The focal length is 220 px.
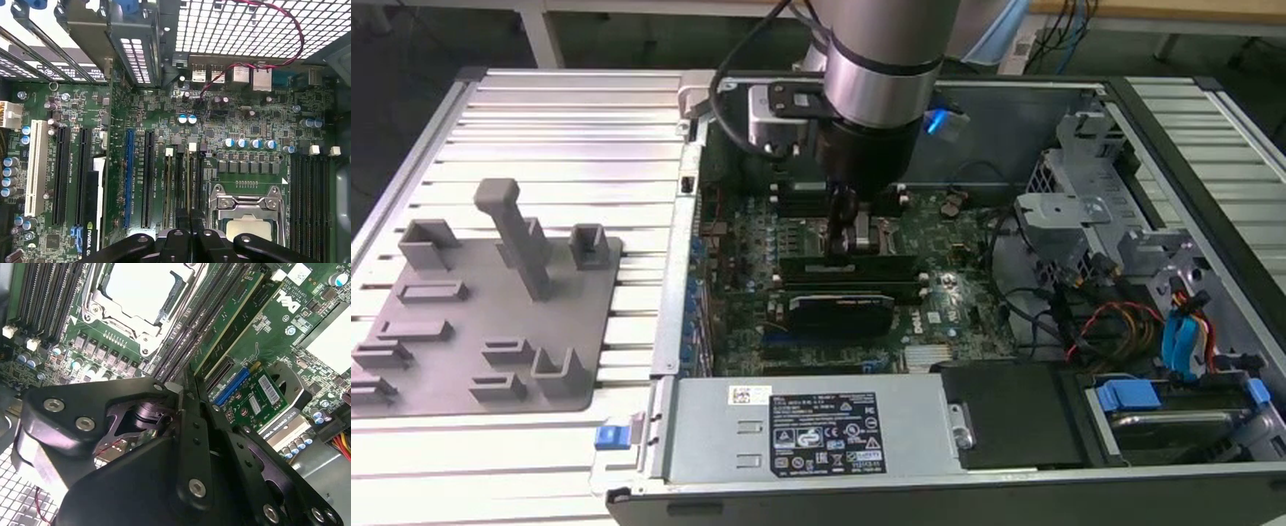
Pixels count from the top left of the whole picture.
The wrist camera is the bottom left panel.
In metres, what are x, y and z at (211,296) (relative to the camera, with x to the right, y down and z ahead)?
(0.028, -0.075, 0.168)

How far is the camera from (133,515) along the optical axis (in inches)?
2.22

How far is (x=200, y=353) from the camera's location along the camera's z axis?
0.583ft

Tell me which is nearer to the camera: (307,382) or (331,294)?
(331,294)

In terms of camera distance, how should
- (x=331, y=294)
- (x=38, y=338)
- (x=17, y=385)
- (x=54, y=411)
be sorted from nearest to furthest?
(x=54, y=411), (x=331, y=294), (x=38, y=338), (x=17, y=385)

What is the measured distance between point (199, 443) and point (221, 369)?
12.1 centimetres

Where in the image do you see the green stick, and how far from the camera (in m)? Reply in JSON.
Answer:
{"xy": [230, 324], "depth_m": 0.172}

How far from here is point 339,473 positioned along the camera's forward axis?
20.6 centimetres

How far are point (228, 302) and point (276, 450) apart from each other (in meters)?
0.162

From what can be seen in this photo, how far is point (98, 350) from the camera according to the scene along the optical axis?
193 millimetres

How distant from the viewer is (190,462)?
0.074 meters

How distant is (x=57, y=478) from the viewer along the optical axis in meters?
0.065

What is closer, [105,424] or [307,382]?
[105,424]

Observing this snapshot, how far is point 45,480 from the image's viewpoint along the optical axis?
71mm

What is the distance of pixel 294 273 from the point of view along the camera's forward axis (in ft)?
0.516

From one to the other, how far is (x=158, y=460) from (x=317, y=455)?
0.226 metres

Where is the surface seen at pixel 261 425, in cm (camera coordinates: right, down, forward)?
(5.9, 2.2, 14.7)

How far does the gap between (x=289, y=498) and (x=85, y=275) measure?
0.641 feet
